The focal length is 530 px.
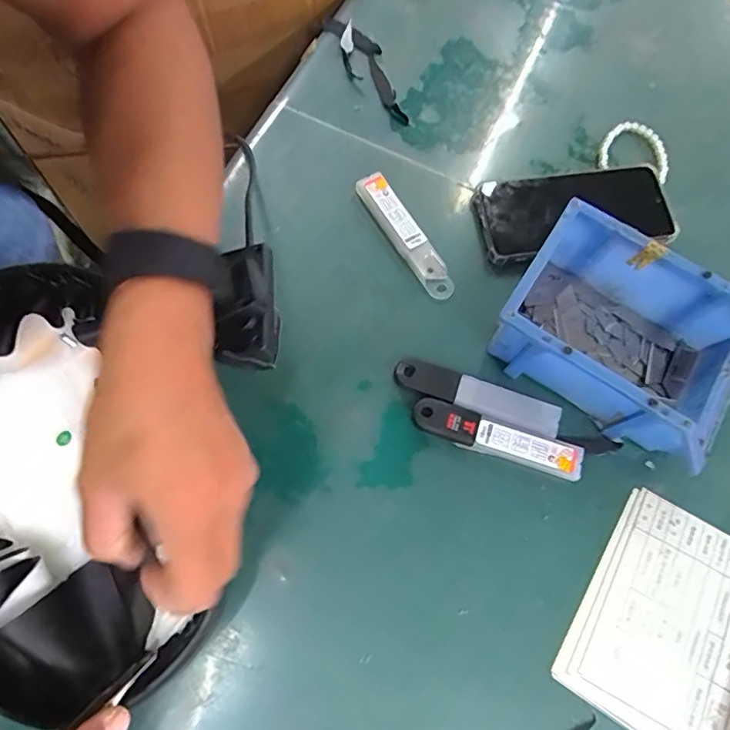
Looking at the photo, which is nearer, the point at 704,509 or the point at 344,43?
the point at 704,509

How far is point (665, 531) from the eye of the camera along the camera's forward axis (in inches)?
15.22

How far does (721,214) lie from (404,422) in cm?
39.4

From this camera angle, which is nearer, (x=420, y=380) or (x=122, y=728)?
(x=122, y=728)

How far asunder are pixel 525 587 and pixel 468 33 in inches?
20.51

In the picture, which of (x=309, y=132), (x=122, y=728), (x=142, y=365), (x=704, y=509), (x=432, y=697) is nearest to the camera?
(x=142, y=365)

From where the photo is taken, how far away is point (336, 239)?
1.522 ft

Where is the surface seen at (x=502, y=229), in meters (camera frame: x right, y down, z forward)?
(0.117, -0.116, 0.450)

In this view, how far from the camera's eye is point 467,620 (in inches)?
14.24

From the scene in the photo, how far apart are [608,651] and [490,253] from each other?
0.310 meters

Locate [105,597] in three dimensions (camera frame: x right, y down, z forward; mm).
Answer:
(-145, 131, 296)

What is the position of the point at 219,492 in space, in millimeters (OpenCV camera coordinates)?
(-63, 55, 229)

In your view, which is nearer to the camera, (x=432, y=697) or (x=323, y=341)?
(x=432, y=697)

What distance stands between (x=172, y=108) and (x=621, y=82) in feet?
1.583

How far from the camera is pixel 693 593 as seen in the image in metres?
0.374

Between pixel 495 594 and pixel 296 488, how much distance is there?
15.8 cm

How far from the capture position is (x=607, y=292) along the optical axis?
43.1 centimetres

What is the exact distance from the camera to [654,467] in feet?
1.317

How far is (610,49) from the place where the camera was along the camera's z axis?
0.536 m

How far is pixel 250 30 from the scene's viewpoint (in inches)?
21.27

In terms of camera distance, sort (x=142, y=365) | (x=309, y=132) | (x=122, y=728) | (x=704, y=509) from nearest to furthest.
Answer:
(x=142, y=365) → (x=122, y=728) → (x=704, y=509) → (x=309, y=132)

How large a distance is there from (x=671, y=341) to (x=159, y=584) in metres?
0.408

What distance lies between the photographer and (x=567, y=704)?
1.137ft
